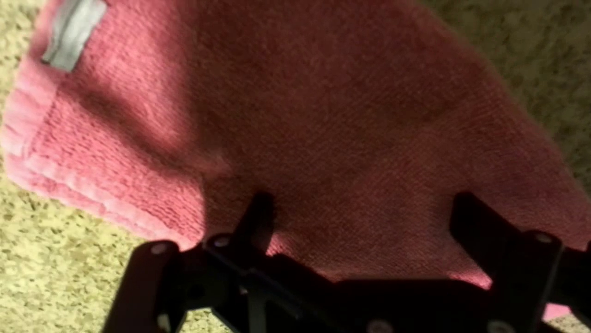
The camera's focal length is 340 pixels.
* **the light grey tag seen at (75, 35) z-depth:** 117 millimetres
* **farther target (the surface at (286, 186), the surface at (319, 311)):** The surface at (286, 186)
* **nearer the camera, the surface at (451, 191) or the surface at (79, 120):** The surface at (79, 120)
